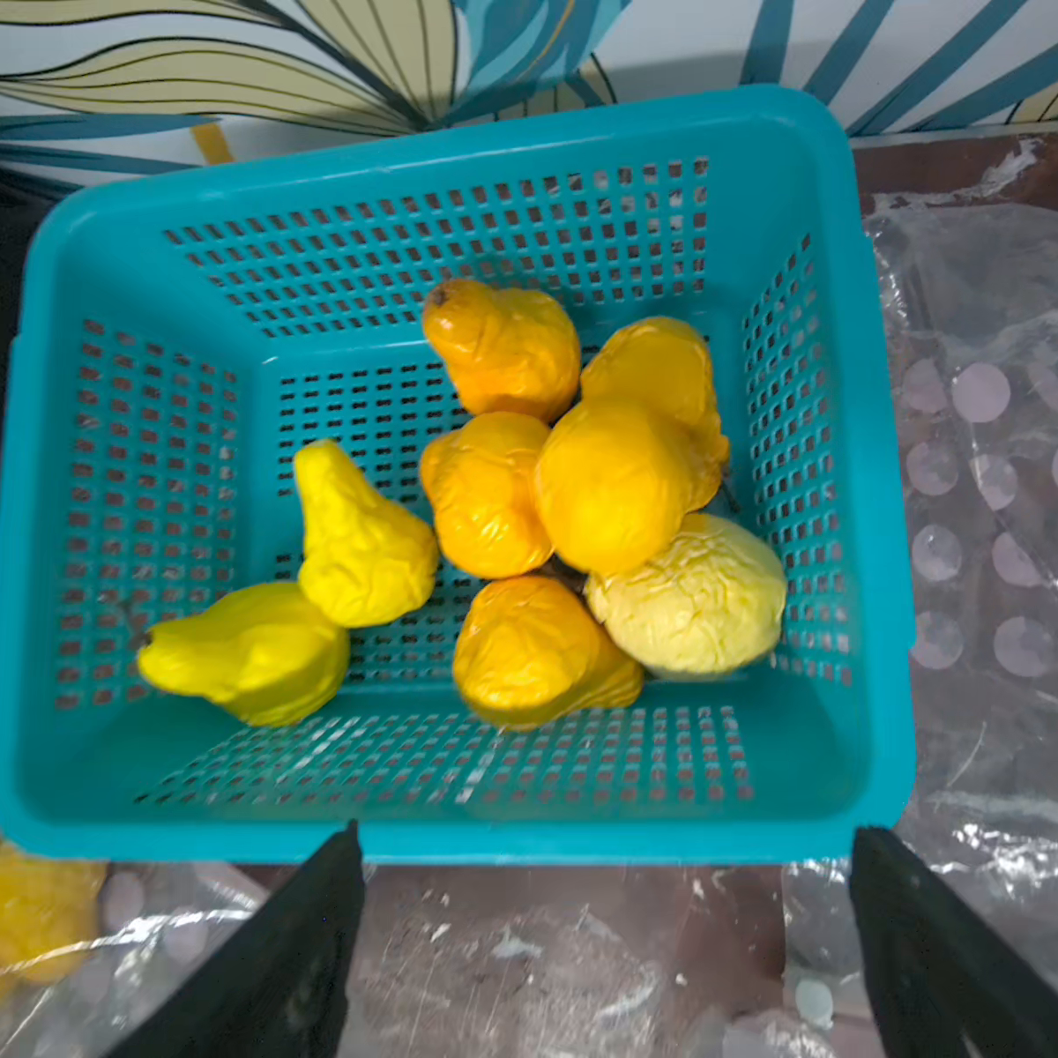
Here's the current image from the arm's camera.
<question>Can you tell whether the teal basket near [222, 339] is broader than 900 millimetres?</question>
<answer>Nope</answer>
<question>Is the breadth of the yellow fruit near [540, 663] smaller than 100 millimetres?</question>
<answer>Yep</answer>
